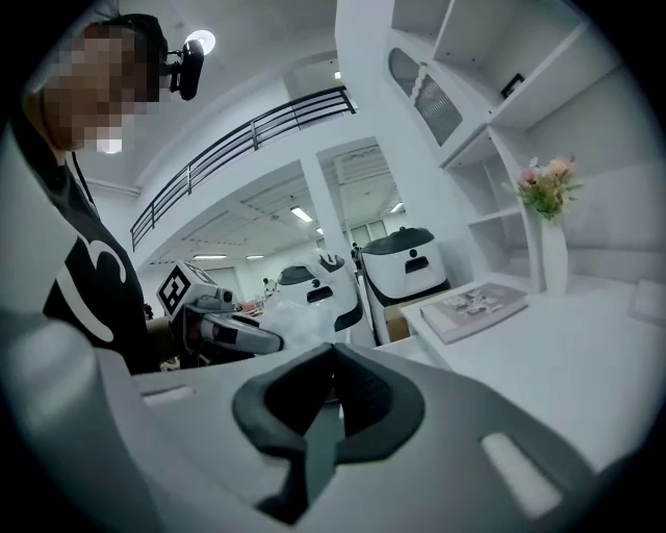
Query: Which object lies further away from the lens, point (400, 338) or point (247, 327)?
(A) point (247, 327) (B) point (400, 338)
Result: (B)
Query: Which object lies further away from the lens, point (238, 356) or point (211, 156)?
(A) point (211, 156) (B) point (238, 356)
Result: (A)
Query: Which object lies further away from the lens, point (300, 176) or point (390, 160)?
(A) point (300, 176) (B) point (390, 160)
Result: (A)
